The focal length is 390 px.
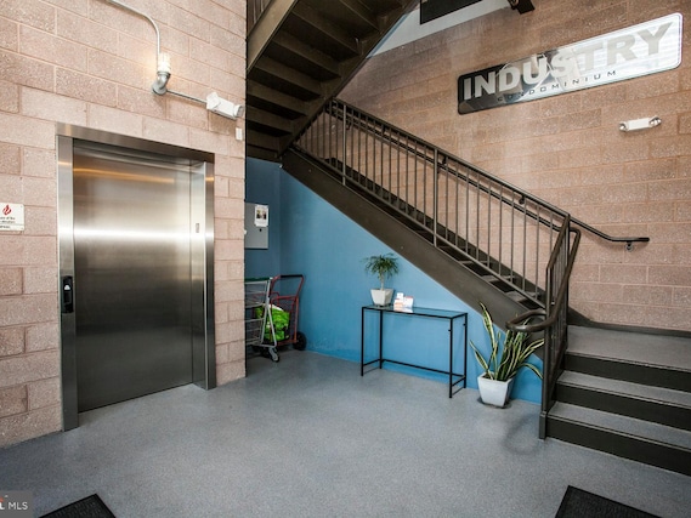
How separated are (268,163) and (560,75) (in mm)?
3592

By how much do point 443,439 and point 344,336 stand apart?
2157 millimetres

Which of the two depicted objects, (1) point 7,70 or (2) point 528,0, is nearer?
(1) point 7,70

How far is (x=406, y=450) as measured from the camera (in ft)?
8.60

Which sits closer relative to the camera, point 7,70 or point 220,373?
point 7,70

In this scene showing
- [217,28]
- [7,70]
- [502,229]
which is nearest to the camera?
[7,70]

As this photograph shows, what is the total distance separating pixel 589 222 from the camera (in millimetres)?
3939

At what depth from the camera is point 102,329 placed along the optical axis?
10.7 ft

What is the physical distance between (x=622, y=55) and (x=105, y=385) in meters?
5.58

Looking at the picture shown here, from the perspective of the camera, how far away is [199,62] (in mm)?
3506

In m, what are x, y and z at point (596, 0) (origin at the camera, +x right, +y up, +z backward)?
(2.47, 2.54, -3.87)

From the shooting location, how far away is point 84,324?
3.14 m

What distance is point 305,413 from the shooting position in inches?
126

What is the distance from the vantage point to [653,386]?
9.36 feet

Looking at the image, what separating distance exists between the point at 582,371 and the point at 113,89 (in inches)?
169

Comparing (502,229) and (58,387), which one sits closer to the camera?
(58,387)

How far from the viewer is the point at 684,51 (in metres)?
3.47

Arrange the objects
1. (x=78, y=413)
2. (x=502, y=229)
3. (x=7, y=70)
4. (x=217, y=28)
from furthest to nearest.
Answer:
(x=502, y=229), (x=217, y=28), (x=78, y=413), (x=7, y=70)

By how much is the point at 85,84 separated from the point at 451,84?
3.90 metres

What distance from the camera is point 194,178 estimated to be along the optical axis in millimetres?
3720

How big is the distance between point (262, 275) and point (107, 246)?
2.27 meters

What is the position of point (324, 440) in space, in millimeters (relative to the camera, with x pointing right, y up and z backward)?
(-147, -1281, -2730)

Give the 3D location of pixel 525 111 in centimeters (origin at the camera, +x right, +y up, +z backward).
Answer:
(196, 162, -430)
